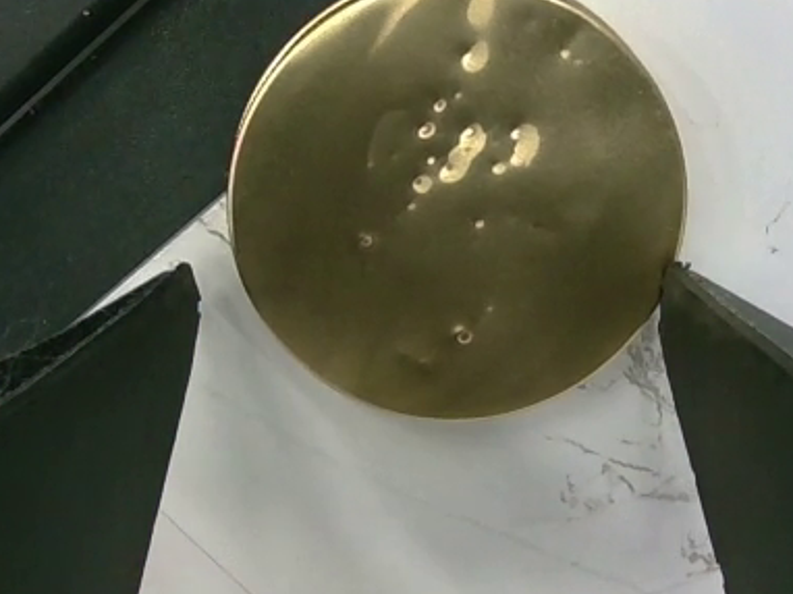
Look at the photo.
A gripper closing on the round gold lid needs an opening of about 8.3 centimeters.
